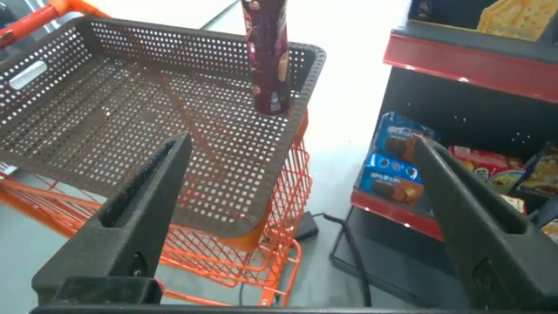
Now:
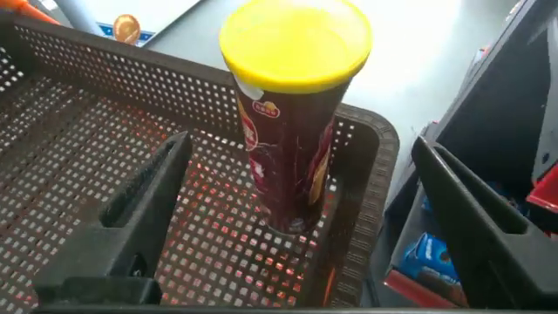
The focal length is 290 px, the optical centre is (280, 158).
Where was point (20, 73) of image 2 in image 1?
[90, 54]
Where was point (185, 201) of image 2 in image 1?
[207, 112]
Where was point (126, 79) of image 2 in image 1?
[161, 48]
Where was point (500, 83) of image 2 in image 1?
hidden
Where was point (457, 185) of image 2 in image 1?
on the gripper
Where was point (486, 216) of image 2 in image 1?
on the gripper
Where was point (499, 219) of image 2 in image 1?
on the gripper
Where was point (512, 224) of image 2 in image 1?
on the gripper
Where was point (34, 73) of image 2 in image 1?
[98, 55]
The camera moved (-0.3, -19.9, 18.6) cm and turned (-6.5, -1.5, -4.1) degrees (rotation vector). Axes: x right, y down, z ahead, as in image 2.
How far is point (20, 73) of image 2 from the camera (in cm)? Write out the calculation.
In image 1: (90, 54)
Lens distortion: small
Corrected for the turn = (90, 54) rotated by (6.5, 1.5, 4.1) degrees = (101, 3)
Shift in x = 101 - 20 = 81 px
Pixels from centre = 101 - 280 = -179 px
Depth = (focal length * move right - pixels from centre * move ahead) / shift = (290 * (-0.3) - (-179) * 18.6) / 81 = (-87 - (-3329.4)) / 81 = 3242.4 / 81 = 40.0 cm
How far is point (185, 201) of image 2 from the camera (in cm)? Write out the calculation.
In image 1: (207, 112)
Lens distortion: small
Corrected for the turn = (207, 112) rotated by (6.5, 1.5, 4.1) degrees = (218, 73)
Shift in y = 73 - 201 = -128 px
Pixels from centre = 73 - 158 = -85 px
Depth = (focal length * move down - pixels from centre * move ahead) / shift = (290 * (-19.9) - (-85) * 18.6) / (-128) = (-5771 - (-1581)) / (-128) = -4190 / (-128) = 32.7 cm
